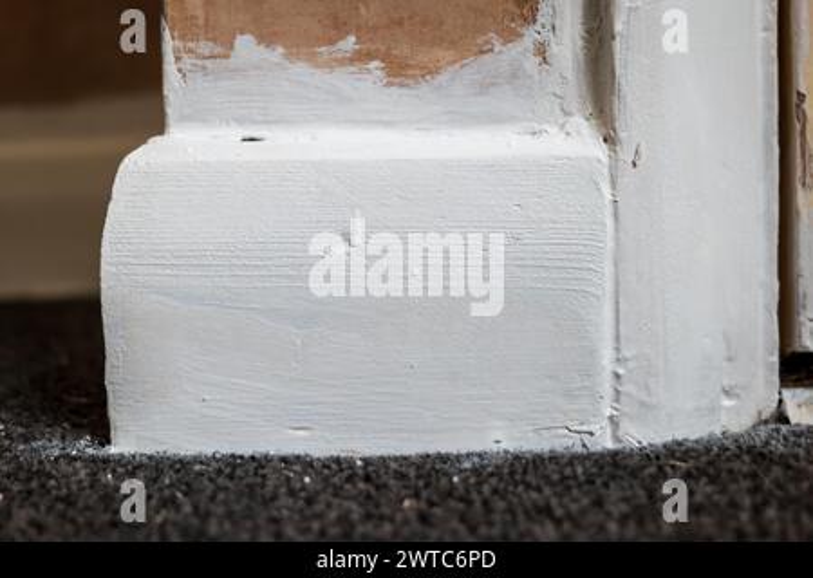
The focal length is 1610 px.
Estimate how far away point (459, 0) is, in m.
0.479
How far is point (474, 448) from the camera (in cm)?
45.9
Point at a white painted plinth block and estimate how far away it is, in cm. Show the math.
Location: (356, 353)
Edges: (103, 298), (609, 291)
Span in pixels = sqrt((609 - 103)^2 + (298 - 291)^2) = 506 px
Physical span ≈ 14.5 cm
Distance from the camera = focal length * physical span / span in pixels = 1610 * 14.5 / 506 = 46.1 cm
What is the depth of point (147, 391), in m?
0.463
